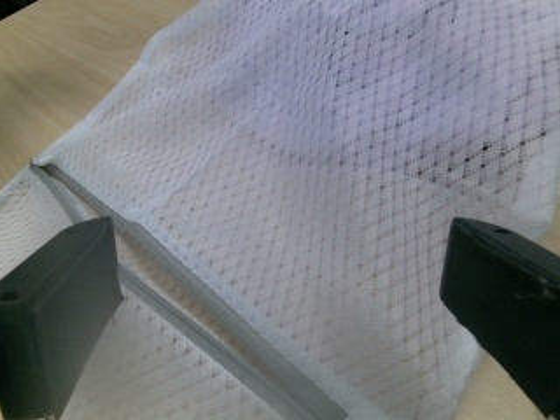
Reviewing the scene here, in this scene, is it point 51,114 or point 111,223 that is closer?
point 111,223

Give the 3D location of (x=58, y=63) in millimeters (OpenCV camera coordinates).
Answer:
(-213, -141, 346)

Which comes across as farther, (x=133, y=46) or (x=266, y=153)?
(x=133, y=46)

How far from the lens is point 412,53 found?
0.617 ft

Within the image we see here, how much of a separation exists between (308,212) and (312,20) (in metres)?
0.12

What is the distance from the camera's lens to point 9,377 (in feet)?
0.19

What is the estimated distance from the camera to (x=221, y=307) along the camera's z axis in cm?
17.5

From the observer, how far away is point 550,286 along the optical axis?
67 mm

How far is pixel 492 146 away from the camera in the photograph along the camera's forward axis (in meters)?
0.17

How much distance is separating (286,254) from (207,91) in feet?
0.43

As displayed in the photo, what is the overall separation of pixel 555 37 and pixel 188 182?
0.18m

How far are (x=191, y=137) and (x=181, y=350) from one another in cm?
12.7

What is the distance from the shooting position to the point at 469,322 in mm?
86

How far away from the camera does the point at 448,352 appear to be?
0.507 feet

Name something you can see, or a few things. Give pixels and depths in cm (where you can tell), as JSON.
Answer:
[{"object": "zipper", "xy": [177, 273], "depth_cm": 18.8}, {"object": "mesh", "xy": [329, 149]}]

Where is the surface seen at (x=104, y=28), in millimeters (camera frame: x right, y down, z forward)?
(-180, -186, 372)

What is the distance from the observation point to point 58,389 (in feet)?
0.21

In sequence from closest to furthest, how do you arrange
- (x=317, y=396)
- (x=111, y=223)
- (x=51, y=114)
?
(x=111, y=223) → (x=317, y=396) → (x=51, y=114)
